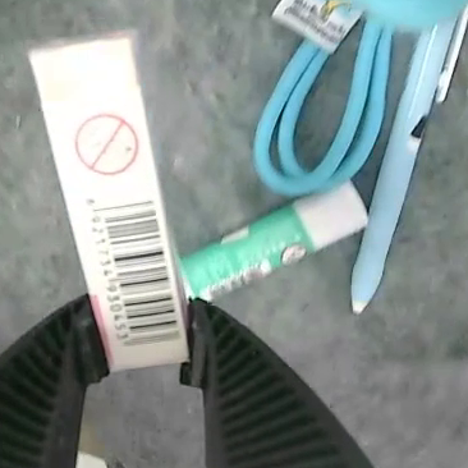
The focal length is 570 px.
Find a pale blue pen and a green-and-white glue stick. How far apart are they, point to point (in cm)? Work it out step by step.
Pale blue pen: pixel (404, 159), depth ≈ 20.7 cm
Green-and-white glue stick: pixel (270, 244), depth ≈ 20.8 cm
Offset across the image ≈ 5.7 cm
Depth offset = 20.8 - 20.7 = 0.1 cm
Total distance = √(offset across the image² + depth offset²) = √(5.7² + 0.1²) = 5.7 cm
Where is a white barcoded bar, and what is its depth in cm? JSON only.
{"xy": [109, 186], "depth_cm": 10.2}
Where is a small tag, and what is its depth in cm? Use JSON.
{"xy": [319, 7], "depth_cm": 19.4}
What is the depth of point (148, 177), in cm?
10.2
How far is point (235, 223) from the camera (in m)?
0.224
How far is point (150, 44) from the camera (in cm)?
19.9
